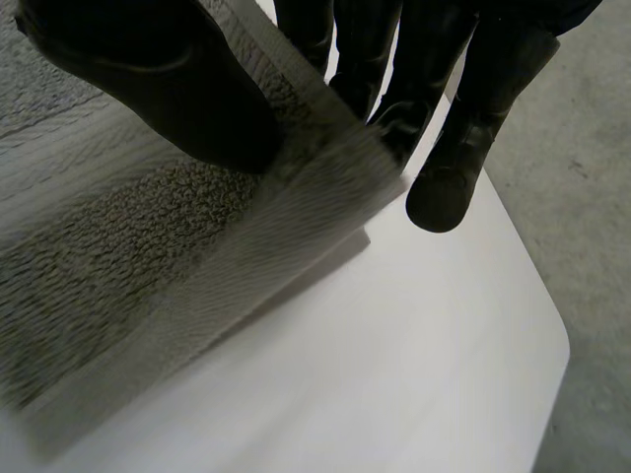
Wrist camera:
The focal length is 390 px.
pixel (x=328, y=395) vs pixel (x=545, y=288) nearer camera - pixel (x=328, y=395)
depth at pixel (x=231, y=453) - 188 millimetres
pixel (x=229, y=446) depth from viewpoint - 189 millimetres
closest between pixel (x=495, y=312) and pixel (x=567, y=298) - pixel (x=495, y=312)
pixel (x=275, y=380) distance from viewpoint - 219 millimetres
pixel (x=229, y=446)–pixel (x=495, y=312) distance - 344 millimetres
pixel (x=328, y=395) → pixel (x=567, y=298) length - 488 millimetres
